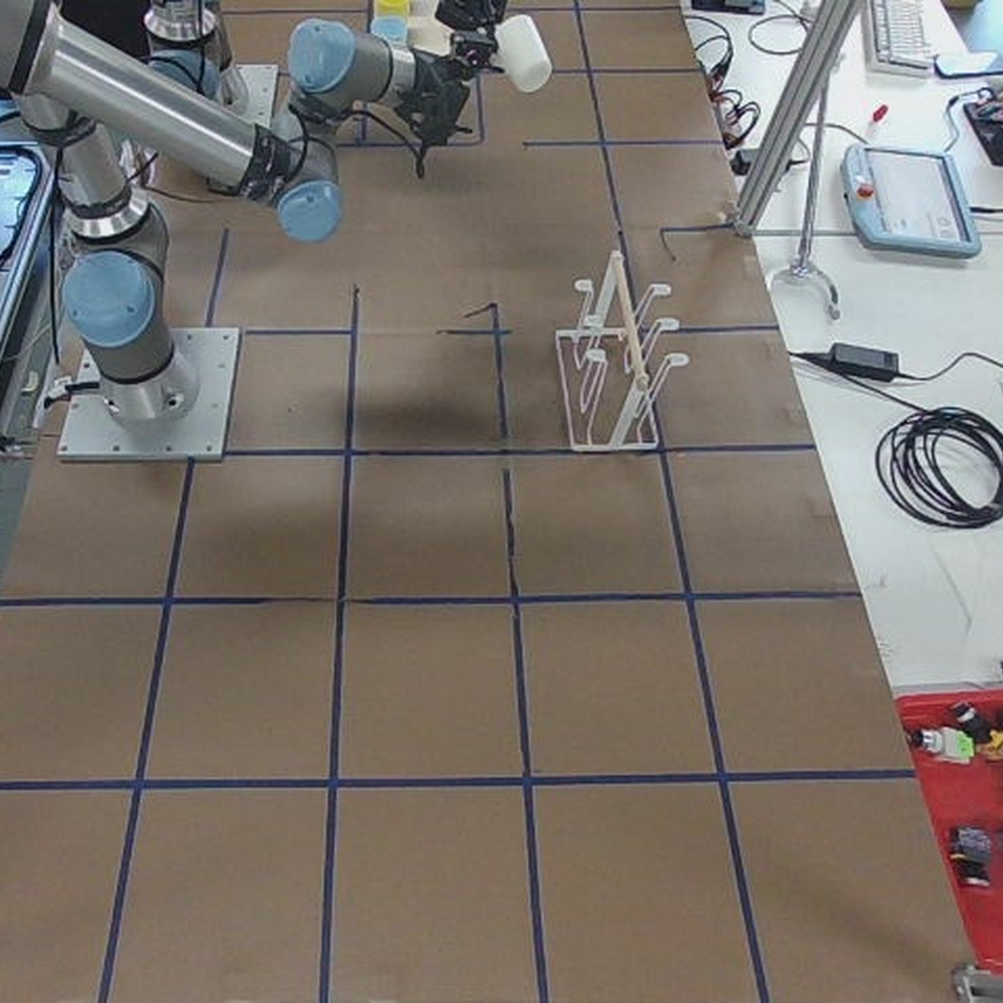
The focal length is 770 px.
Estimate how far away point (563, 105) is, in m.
1.59
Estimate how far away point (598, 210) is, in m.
1.44
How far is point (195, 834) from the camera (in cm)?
91.7
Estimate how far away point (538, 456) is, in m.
1.17
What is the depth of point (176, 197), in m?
1.45
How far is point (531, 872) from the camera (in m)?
0.90
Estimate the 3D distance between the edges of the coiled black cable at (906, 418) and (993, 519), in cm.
20.3
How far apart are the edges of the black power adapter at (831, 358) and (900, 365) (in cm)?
11.2
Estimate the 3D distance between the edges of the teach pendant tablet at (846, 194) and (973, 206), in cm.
24.2
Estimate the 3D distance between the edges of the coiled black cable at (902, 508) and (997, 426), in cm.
22.9
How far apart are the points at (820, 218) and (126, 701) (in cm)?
150.9
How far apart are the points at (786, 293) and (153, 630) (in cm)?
123.9
